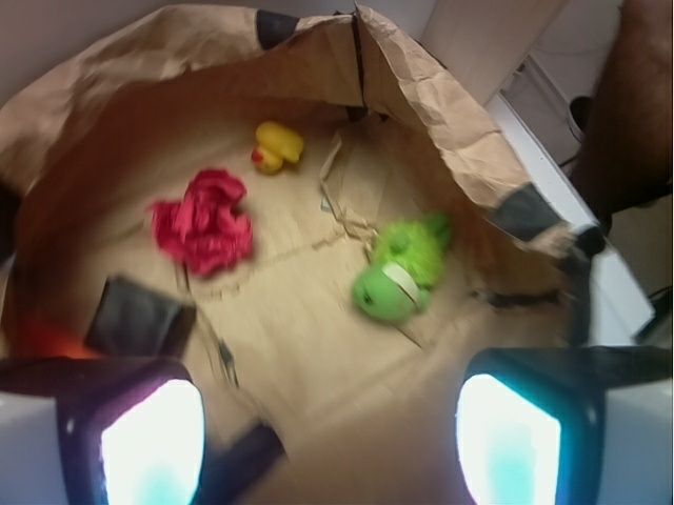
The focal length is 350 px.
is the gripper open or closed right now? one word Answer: Open
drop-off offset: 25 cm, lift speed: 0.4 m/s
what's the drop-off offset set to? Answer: 25 cm
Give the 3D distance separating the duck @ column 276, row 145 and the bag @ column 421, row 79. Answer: 10.3cm
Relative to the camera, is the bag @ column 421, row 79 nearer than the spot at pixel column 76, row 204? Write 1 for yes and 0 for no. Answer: 1
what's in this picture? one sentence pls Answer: A wrist camera view looking down at brown paper with a small yellow rubber duck, a green plush toy, a crumpled red item and some dark objects on it, with two glowing gripper fingers at the bottom.
